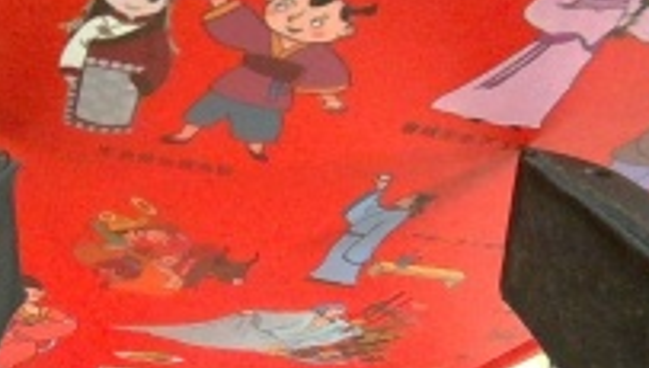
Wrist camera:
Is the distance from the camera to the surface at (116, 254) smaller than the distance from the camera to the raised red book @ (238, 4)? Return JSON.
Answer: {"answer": false}
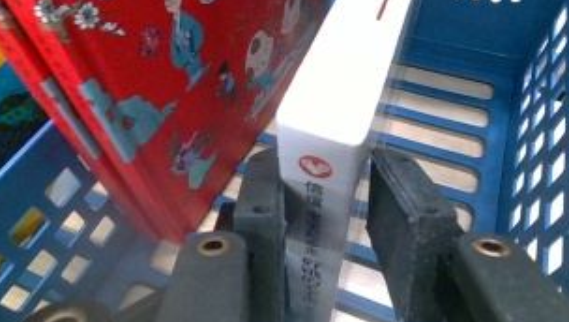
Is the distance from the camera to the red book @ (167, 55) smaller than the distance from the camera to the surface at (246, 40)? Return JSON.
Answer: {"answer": true}
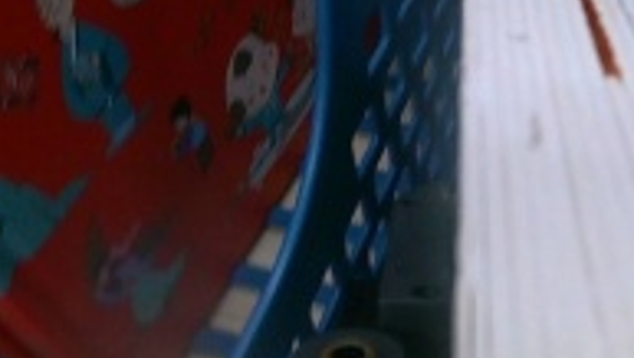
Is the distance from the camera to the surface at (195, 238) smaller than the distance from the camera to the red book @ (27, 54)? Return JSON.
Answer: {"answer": false}
